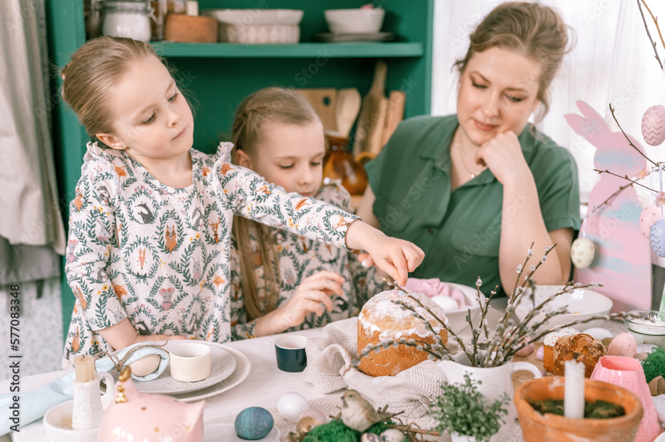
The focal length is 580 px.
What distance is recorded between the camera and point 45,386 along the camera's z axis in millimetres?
946

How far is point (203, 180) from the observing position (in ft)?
4.48

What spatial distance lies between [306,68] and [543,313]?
6.42ft

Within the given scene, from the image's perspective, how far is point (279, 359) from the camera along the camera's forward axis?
1080 mm

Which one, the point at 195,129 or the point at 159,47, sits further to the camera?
the point at 195,129

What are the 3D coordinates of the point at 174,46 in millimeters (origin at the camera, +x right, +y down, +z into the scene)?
(-523, -577, 1919)

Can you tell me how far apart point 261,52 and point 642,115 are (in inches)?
49.2

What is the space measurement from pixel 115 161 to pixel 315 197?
0.57 meters

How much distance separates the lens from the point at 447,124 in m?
1.93

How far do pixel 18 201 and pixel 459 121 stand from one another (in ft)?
4.62

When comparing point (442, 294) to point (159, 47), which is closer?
point (442, 294)

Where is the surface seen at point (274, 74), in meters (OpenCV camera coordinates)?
(-0.25, -0.64, 2.52)

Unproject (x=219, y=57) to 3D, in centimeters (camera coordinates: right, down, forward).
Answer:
(-46, -67, 239)

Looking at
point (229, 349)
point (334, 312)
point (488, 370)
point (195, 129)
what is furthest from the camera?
point (195, 129)

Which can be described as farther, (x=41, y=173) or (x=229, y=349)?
(x=41, y=173)

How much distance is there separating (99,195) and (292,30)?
1.22 metres

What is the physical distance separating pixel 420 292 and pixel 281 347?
437 mm

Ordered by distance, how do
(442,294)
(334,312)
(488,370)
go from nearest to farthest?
1. (488,370)
2. (442,294)
3. (334,312)

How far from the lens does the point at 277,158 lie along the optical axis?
1.53 meters

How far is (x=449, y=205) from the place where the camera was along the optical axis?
179cm

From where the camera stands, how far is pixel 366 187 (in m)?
2.35

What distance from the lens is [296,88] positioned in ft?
8.50

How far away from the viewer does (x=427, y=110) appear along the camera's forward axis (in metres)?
2.42
